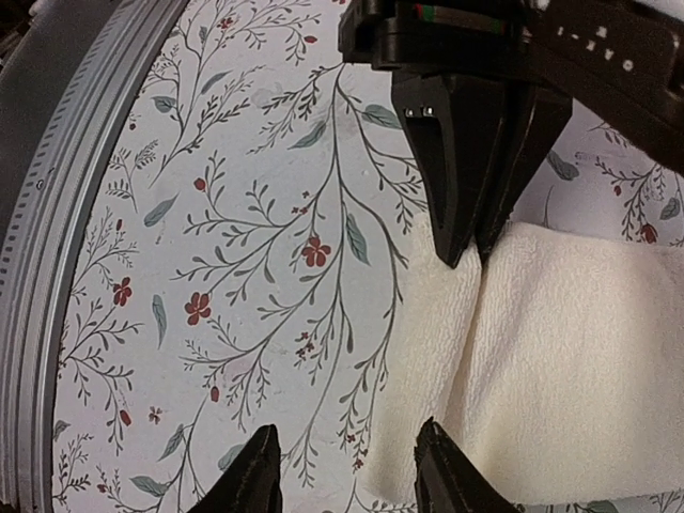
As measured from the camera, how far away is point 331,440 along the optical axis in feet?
0.52

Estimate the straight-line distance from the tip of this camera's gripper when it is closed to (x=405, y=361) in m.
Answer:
0.05

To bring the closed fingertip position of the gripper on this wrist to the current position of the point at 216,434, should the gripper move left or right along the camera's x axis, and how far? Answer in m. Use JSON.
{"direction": "left", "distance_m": 0.068}

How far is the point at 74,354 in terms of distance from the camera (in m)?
0.20

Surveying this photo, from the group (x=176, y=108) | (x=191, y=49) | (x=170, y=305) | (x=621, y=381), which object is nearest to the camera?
(x=621, y=381)

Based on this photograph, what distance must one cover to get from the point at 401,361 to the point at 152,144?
0.742ft

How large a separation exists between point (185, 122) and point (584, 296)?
268 mm

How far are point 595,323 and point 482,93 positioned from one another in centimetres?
11.3

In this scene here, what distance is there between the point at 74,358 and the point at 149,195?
0.419 ft

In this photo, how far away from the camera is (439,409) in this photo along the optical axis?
0.423 feet

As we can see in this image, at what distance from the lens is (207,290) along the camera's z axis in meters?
0.19

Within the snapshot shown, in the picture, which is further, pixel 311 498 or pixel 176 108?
pixel 176 108

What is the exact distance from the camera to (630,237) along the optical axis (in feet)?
0.51

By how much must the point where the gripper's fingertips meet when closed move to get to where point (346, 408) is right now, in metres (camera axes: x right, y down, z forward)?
(0.000, 0.020, 0.068)

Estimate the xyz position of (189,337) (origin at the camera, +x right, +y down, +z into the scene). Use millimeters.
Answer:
(-85, 46, 186)

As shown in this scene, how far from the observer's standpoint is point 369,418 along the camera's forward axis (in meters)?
0.16

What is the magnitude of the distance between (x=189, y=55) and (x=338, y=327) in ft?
0.85

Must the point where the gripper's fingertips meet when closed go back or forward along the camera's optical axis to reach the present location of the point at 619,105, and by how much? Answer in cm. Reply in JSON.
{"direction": "back", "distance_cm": 4.9}

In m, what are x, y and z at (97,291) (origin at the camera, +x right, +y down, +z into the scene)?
(-0.167, 0.025, 0.209)

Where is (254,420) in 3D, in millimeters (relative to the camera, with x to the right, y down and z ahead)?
(-45, 83, 167)

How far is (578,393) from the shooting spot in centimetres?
12.8

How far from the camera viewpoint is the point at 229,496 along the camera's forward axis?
0.193ft

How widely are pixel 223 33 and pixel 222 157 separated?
13.6cm

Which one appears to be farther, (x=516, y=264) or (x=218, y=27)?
(x=218, y=27)

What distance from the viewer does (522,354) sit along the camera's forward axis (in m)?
0.14

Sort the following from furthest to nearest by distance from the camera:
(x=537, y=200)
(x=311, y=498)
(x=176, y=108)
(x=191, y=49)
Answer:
(x=191, y=49)
(x=176, y=108)
(x=537, y=200)
(x=311, y=498)
